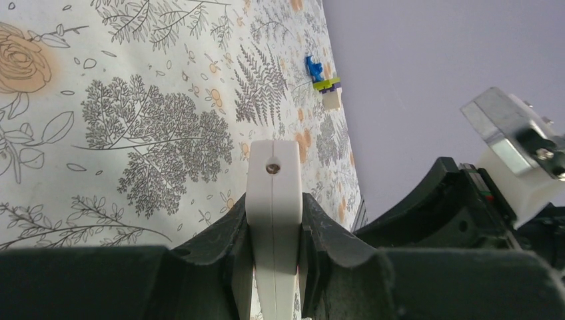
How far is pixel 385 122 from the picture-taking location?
0.746 m

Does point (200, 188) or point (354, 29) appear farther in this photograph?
point (354, 29)

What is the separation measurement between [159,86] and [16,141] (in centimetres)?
9.0

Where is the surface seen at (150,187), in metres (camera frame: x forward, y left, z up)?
(0.176, 0.082, -0.015)

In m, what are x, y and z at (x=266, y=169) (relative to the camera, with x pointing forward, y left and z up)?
(0.110, 0.007, -0.002)

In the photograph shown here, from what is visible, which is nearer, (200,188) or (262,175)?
(262,175)

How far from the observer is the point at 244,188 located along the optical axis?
272 millimetres

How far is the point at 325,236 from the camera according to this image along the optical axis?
0.291 feet

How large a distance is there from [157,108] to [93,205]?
0.246 ft

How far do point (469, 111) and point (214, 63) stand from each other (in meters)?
0.202

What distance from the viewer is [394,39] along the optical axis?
68.5 centimetres

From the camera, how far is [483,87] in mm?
646

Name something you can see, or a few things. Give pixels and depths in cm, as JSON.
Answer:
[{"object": "floral bench", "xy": [100, 100], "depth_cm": 15.4}, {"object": "remote", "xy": [273, 193], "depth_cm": 10.4}]

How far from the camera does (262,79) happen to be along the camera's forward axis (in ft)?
1.118

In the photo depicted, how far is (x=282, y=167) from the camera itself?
110mm

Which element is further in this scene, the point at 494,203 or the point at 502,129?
the point at 494,203

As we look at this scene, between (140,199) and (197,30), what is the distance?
152 millimetres

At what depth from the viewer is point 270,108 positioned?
0.350 metres
